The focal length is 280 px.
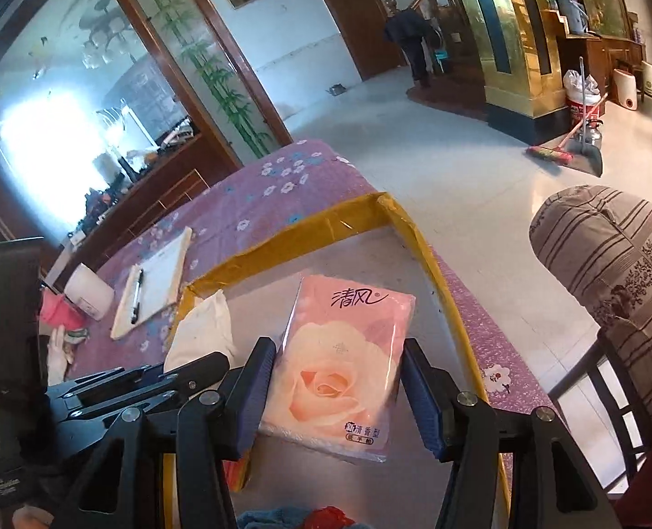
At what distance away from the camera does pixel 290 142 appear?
3.654 feet

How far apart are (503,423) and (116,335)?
0.51 meters

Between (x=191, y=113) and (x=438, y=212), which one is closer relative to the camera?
(x=191, y=113)

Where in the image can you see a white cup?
[89, 293]

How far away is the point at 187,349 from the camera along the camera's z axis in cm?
16.9

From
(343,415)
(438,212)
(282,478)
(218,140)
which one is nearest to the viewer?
(343,415)

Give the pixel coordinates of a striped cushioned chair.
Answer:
[622,271]

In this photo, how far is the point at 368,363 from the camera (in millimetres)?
104

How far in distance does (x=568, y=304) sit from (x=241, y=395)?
3.627ft

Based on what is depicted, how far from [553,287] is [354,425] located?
3.577 ft

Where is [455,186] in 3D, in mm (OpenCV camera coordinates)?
(703, -431, 1373)

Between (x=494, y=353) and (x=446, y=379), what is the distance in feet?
0.29

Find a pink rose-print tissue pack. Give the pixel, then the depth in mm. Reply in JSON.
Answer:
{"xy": [339, 366], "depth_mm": 104}

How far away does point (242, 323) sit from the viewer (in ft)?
0.83

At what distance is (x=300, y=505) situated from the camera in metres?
0.12

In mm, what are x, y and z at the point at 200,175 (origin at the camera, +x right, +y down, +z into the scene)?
(-520, -369, 1034)

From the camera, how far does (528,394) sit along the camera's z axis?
0.385 feet

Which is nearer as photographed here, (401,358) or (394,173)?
(401,358)

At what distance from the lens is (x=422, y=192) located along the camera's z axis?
1.46m

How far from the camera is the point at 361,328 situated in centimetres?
11.2
